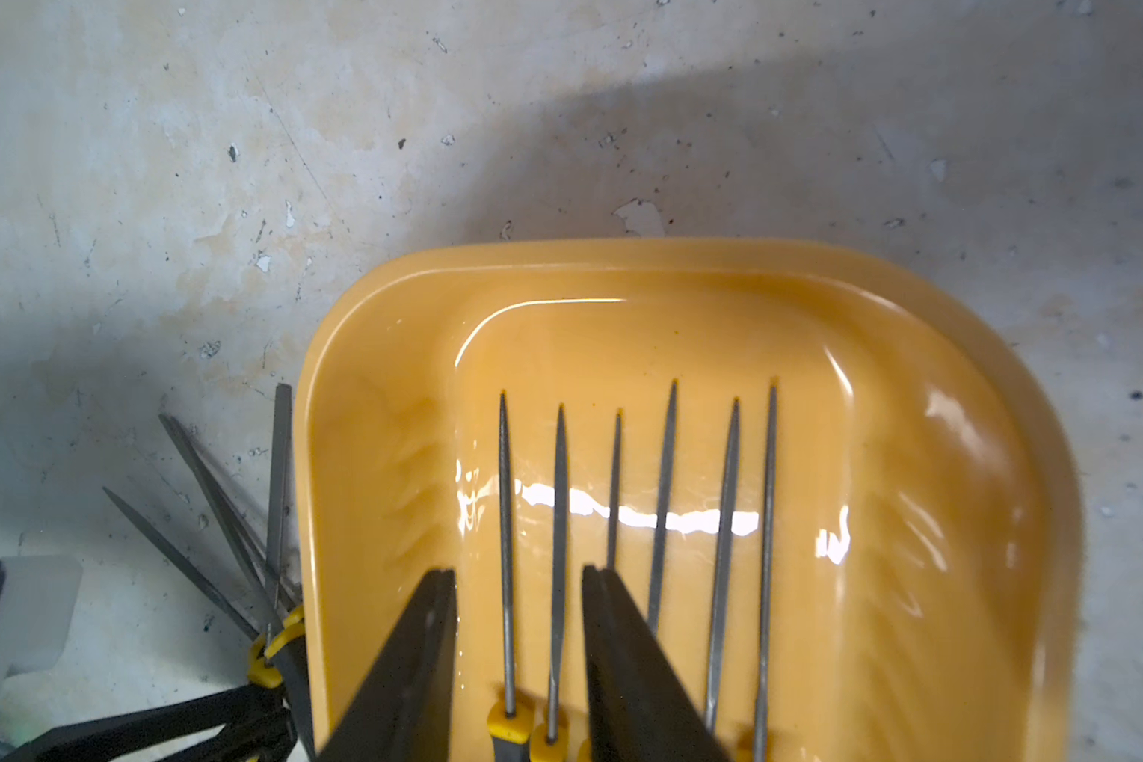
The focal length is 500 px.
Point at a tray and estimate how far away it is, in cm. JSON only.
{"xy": [364, 495], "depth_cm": 15.7}
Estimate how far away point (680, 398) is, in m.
0.17
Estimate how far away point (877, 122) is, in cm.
14.1
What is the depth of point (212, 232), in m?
0.23
